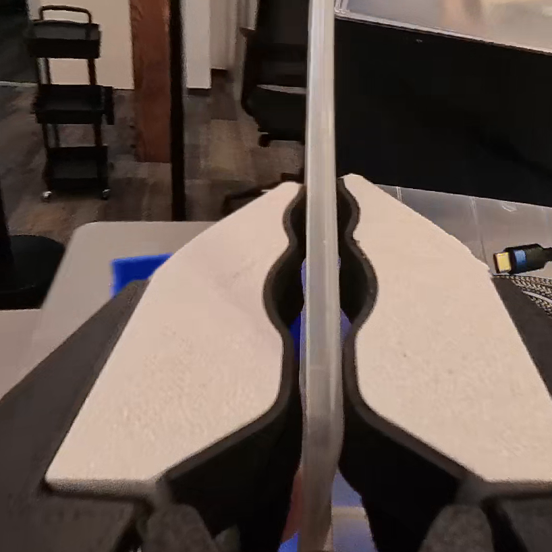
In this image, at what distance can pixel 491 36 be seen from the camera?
0.29m

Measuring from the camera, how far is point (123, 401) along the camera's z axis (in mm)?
76

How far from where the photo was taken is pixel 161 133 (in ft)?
9.19

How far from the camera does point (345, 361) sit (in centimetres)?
7.9

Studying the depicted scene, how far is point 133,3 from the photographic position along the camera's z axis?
2.45 m

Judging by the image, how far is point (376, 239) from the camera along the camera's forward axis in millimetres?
102

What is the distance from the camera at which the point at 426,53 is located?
6.65 inches

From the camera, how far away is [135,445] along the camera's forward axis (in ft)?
0.23
